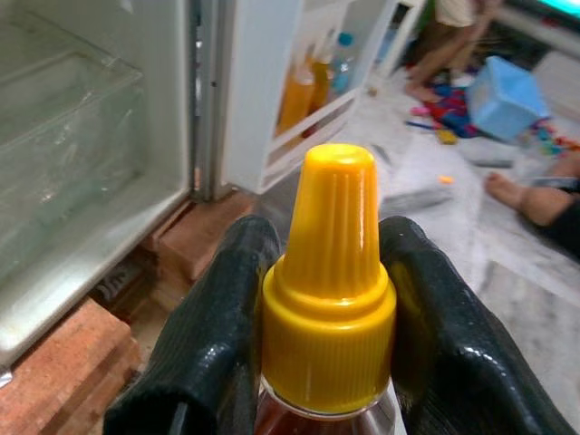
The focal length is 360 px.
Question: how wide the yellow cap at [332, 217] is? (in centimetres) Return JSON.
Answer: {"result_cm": 2.5}

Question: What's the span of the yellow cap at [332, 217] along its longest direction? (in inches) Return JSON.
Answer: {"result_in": 2.1}

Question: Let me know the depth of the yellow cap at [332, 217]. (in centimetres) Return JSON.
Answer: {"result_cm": 6.4}

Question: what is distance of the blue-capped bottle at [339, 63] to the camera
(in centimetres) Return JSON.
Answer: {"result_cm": 72.4}

